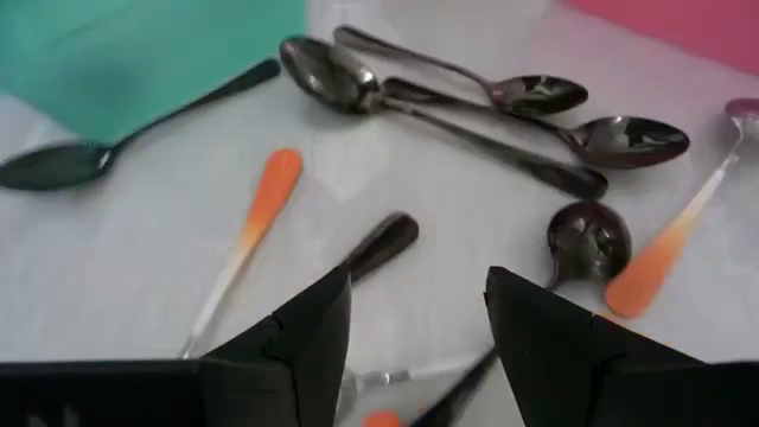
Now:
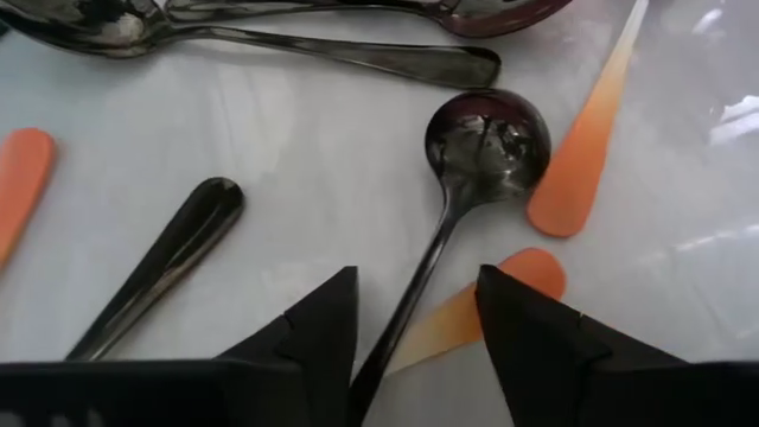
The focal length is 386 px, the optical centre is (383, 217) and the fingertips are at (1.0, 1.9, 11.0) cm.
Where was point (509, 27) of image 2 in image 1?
[620, 165]
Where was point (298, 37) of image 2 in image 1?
[468, 131]
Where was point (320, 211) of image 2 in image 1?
[466, 255]
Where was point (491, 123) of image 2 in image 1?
[590, 226]
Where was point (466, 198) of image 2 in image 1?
[566, 273]
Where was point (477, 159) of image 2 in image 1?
[577, 248]
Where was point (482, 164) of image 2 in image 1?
[579, 252]
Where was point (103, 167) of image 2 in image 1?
[328, 186]
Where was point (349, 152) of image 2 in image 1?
[491, 220]
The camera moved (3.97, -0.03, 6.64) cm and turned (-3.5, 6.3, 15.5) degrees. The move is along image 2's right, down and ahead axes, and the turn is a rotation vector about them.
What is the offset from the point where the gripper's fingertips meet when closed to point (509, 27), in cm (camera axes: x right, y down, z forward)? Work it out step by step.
Match in image 1: (620, 165)
Lens distortion: small
Without the rotation = (620, 165) rotated by (3.5, -6.3, -15.5) degrees = (544, 91)
Disparity in y = 91 - 27 = 64 px
Pixels from centre = 91 - 217 = -126 px
Depth = (focal length * move down - pixels from centre * move ahead) / disparity = (386 * (-0.03) - (-126) * 6.64) / 64 = (-11.58 - (-836.64)) / 64 = 825.06 / 64 = 12.9 cm
Right of the camera = (x - centre x) * depth / focal length = (509 - 383) * 12.9 / 386 = 4.2 cm
Down from the camera = (y - centre y) * depth / focal length = (27 - 217) * 12.9 / 386 = -6.3 cm
From the fingertips = (right, down, depth) - fingertips = (4.2, -6.3, 12.9) - (1.0, 1.9, 11.0) = (3.2, -8.2, 1.9) cm
Between the fingers? no
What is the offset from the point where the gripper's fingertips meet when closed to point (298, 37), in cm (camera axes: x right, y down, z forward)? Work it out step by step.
Match in image 1: (468, 131)
Lens distortion: small
Without the rotation = (468, 131) rotated by (3.5, -6.3, -15.5) degrees = (397, 94)
Disparity in x = 397 - 298 = 99 px
Pixels from centre = 397 - 383 = 14 px
Depth = (focal length * move right - pixels from centre * move ahead) / disparity = (386 * 3.97 - 14 * 6.64) / 99 = (1532.42 - 92.96) / 99 = 1439.46 / 99 = 14.5 cm
Right of the camera = (x - centre x) * depth / focal length = (298 - 383) * 14.5 / 386 = -3.2 cm
Down from the camera = (y - centre y) * depth / focal length = (37 - 217) * 14.5 / 386 = -6.8 cm
From the fingertips = (right, down, depth) - fingertips = (-3.2, -6.8, 14.5) - (1.0, 1.9, 11.0) = (-4.2, -8.7, 3.5) cm
Between the fingers? no
